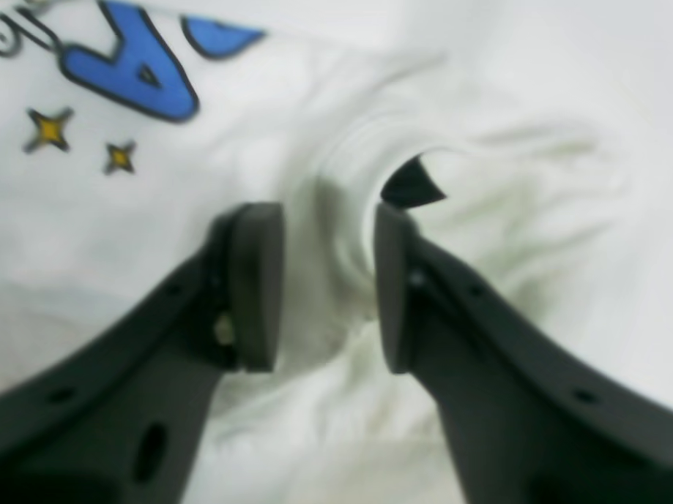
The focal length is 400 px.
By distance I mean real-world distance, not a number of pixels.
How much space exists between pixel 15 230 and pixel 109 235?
0.164 ft

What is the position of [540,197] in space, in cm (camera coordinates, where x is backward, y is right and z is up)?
(-15.1, 7.6, 2.0)

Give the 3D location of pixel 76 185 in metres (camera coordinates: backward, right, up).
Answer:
(-0.194, -0.128, 0.033)

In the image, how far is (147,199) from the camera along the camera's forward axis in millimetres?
187

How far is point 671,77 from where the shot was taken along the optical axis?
0.573ft

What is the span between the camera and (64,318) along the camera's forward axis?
0.183 metres

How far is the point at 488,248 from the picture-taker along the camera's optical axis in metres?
0.151

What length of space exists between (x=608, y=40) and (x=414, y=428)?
0.186m

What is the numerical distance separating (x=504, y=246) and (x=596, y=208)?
4.8cm

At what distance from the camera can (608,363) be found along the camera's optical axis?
15.7cm

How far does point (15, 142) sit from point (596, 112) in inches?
10.95

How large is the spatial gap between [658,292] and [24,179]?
0.292 metres

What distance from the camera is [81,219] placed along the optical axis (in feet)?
0.625

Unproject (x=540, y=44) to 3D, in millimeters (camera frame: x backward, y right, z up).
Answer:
(-182, 92, 93)

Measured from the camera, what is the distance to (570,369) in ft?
0.203

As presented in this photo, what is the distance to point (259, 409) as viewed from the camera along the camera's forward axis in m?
0.161

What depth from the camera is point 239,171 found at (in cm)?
16.8

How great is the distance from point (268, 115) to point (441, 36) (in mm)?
90
